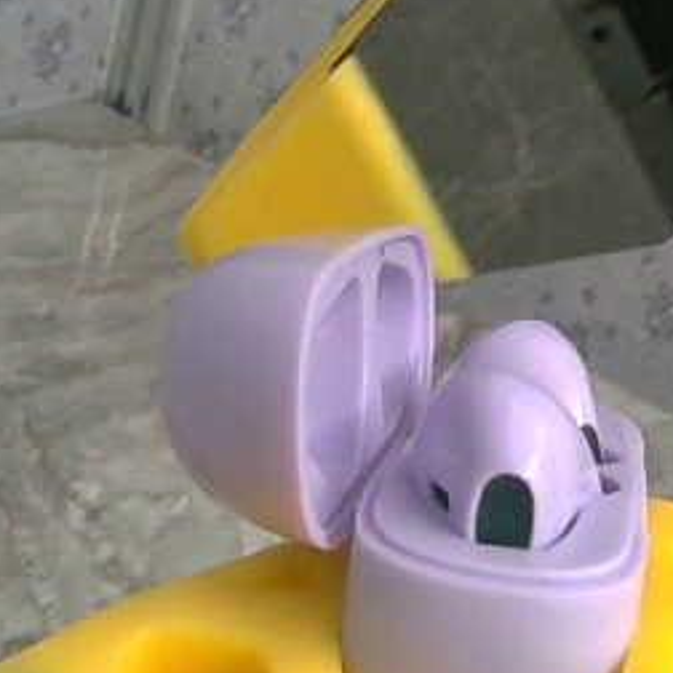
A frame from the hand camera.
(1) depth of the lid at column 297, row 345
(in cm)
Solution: 6.7 cm
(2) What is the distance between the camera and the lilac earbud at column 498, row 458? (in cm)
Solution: 6.9 cm
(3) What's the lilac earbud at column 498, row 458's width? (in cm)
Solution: 1.3 cm
